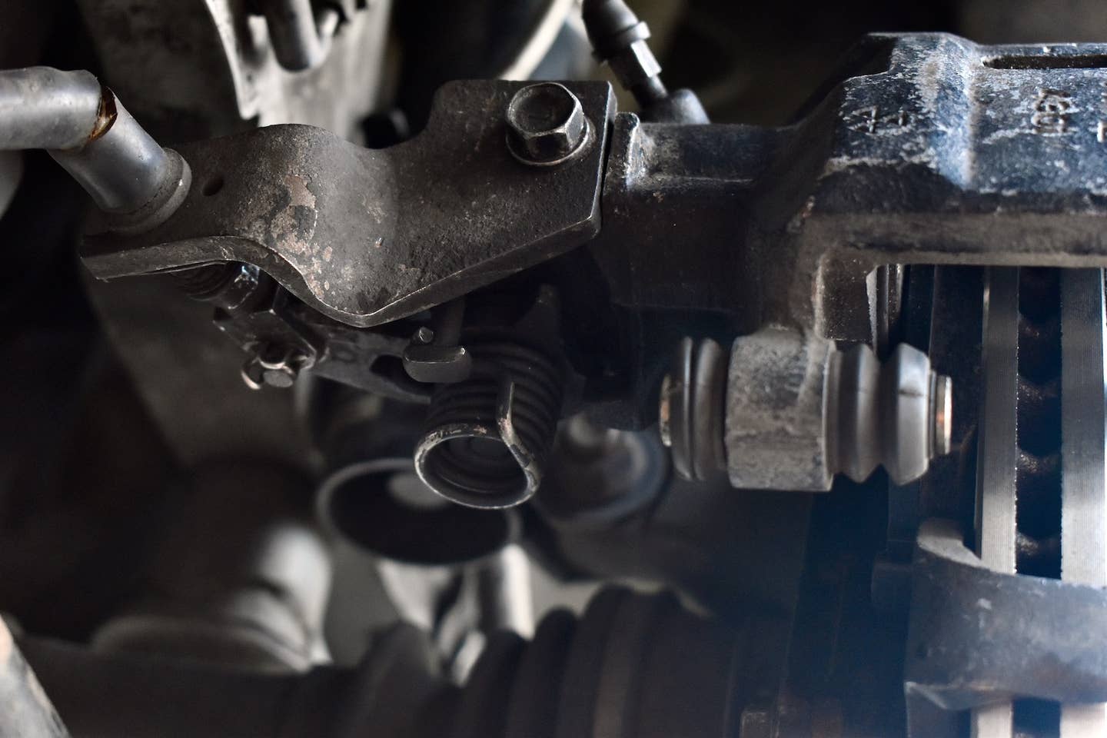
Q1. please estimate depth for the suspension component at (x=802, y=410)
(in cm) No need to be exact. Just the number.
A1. 31

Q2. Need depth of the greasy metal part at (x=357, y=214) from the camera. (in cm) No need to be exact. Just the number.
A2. 34

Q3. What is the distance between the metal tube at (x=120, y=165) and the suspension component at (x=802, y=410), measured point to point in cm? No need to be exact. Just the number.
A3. 13

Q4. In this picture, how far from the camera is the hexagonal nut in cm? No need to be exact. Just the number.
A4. 34

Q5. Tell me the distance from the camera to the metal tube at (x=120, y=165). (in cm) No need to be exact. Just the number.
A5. 32

